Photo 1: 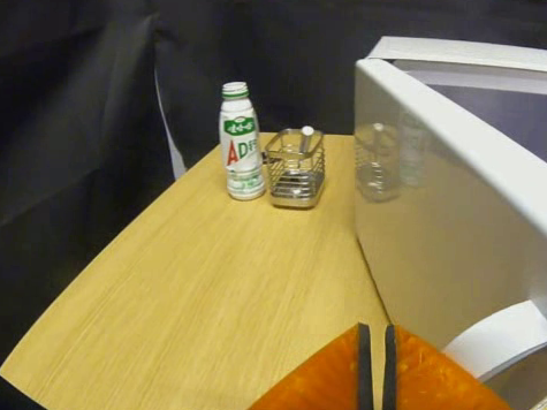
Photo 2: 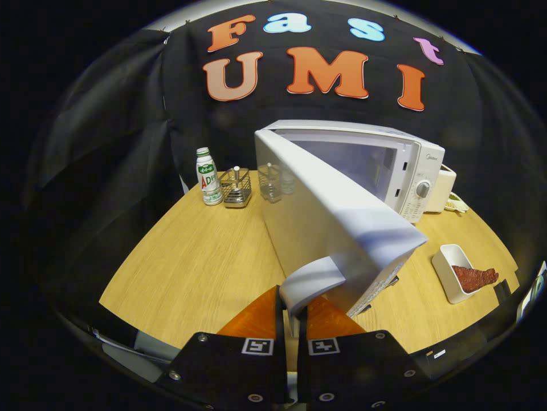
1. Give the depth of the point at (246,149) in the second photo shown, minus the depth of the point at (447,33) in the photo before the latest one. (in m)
0.184 m
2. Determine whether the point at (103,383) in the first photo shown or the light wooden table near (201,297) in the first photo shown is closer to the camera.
The point at (103,383) in the first photo shown
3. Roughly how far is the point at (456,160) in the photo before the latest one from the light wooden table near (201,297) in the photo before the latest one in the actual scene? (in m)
Approx. 0.329 m
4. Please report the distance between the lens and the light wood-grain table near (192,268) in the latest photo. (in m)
Approx. 0.342 m
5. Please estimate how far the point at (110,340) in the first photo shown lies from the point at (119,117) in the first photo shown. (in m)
Approx. 0.674 m
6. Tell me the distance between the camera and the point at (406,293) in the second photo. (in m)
Approx. 0.236 m
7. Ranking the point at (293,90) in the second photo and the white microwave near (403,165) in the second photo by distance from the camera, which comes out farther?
The point at (293,90) in the second photo
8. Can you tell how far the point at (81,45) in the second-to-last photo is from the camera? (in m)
Approx. 0.700 m
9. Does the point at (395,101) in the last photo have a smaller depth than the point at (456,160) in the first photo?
Nope
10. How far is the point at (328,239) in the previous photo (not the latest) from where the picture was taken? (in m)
Approx. 0.479 m
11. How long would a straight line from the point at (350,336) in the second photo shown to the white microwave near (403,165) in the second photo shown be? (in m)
Approx. 0.415 m
